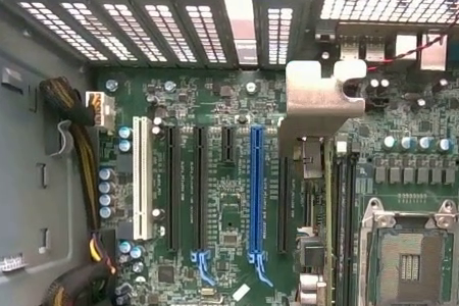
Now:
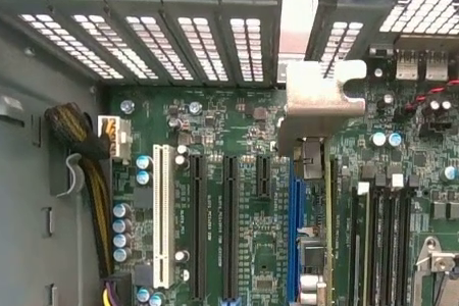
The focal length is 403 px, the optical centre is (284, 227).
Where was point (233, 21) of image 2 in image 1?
[188, 8]
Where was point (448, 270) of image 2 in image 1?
[389, 227]
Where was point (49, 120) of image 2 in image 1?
[43, 90]
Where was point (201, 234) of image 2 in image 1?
[175, 194]
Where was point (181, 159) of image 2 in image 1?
[157, 130]
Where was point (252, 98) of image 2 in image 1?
[218, 78]
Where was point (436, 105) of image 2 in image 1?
[375, 83]
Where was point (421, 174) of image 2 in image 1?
[366, 144]
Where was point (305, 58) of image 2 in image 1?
[256, 43]
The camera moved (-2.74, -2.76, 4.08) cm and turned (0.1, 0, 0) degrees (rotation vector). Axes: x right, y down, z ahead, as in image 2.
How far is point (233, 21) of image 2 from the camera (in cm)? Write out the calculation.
Match in image 1: (188, 8)
Lens distortion: small
Without the rotation = (188, 8) rotated by (-0.1, 0, 0) degrees = (188, 9)
Parallax in x = 188 - 233 = -45 px
Pixels from centre = 188 - 284 = -96 px
Depth = (focal length * move right - pixels from centre * move ahead) / parallax = (403 * (-2.74) - (-96) * 4.08) / (-45) = (-1104.22 - (-391.68)) / (-45) = -712.54 / (-45) = 15.8 cm
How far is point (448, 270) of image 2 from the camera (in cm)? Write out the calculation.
Match in image 1: (389, 227)
Lens distortion: small
Without the rotation = (389, 227) rotated by (-0.1, 0, 0) degrees = (389, 228)
Parallax in x = 389 - 448 = -59 px
Pixels from centre = 389 - 284 = 105 px
Depth = (focal length * move right - pixels from centre * move ahead) / parallax = (403 * (-2.74) - 105 * 4.08) / (-59) = (-1104.22 - 428.4) / (-59) = -1532.62 / (-59) = 26.0 cm
